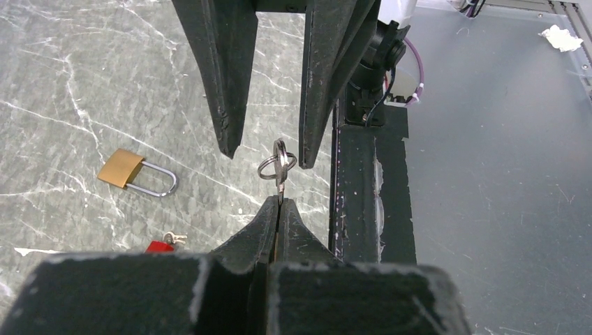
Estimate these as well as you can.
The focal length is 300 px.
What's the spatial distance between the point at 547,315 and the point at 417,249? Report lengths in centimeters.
19.0 cm
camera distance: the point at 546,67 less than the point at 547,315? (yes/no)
No
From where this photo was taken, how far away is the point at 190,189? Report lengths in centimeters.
46.3 cm
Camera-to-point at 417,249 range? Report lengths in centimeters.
43.8 cm
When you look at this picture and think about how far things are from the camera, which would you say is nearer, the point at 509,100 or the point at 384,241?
The point at 384,241
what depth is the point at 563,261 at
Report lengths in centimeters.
44.5 cm
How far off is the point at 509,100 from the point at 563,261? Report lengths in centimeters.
30.5 cm
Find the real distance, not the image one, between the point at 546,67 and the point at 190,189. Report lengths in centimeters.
75.2 cm
